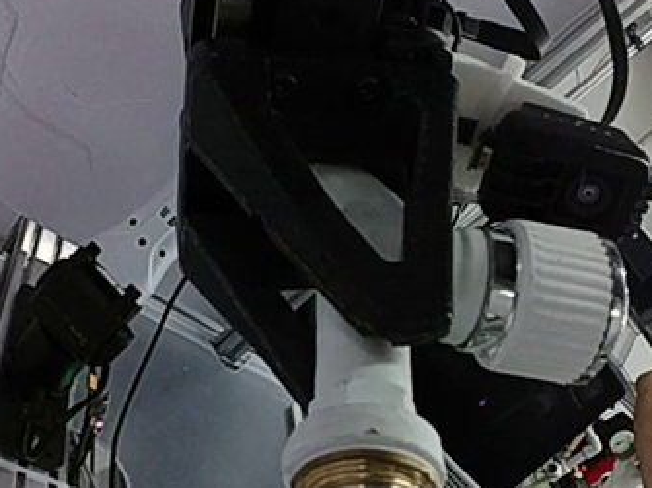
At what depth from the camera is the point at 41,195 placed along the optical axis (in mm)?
655

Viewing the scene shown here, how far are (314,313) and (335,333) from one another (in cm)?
2.4

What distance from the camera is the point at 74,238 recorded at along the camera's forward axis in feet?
2.28

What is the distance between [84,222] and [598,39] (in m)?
0.57

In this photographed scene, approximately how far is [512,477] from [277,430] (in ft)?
3.16

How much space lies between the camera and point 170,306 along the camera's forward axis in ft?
2.51

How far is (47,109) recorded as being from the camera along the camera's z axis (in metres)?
0.60

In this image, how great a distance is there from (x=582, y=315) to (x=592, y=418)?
5.194ft

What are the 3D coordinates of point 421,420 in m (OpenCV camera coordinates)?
(0.016, 0.030, 0.107)

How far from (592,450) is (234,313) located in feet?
5.61

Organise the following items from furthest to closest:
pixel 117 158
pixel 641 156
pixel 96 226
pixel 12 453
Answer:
pixel 96 226, pixel 117 158, pixel 12 453, pixel 641 156

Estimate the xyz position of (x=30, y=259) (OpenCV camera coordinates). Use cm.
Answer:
(-31.5, 1.4, 65.9)

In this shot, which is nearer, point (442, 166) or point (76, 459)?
point (442, 166)

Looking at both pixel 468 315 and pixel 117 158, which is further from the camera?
pixel 117 158

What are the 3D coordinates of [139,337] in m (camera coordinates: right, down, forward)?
(-0.212, 0.103, 0.725)

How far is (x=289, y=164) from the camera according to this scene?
134 mm

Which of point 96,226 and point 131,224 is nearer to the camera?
point 131,224

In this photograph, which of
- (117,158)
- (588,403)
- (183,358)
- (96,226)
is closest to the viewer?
(117,158)

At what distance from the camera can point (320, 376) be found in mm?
121

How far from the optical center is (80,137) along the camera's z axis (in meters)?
0.63

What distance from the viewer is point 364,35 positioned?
0.521 ft

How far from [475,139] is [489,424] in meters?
1.52

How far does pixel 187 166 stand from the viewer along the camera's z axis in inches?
6.47
